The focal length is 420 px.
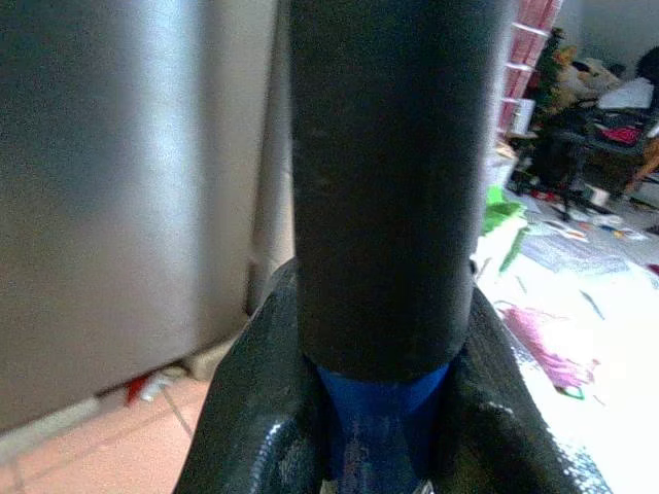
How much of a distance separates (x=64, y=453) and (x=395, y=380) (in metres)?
0.998

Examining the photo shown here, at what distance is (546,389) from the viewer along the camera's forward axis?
0.059m

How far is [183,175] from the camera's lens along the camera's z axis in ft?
2.371

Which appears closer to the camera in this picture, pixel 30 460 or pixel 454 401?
pixel 454 401

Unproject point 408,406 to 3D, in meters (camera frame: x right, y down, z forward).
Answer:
(0.011, 0.024, 0.061)

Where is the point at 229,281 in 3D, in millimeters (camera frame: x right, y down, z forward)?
(-225, 89, 934)

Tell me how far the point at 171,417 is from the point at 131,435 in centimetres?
8.3

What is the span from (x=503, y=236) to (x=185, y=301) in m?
0.833

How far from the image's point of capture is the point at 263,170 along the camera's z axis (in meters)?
0.858

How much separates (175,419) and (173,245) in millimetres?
403

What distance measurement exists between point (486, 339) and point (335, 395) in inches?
0.95

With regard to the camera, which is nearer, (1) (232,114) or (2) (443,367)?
(2) (443,367)

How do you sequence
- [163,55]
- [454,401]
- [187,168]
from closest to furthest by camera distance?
[454,401] → [163,55] → [187,168]

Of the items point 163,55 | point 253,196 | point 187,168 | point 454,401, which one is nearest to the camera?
point 454,401

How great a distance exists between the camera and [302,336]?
63 millimetres

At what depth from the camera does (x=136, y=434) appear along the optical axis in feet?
2.830

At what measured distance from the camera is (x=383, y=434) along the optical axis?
0.063 m

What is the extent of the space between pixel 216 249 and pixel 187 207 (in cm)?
13.0

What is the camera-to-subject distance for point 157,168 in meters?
0.681

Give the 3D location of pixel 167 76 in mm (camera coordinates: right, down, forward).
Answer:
(-241, -244, 618)

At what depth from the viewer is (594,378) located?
1.298 meters

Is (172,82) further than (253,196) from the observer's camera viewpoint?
No

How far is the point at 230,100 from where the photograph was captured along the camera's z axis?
27.90 inches
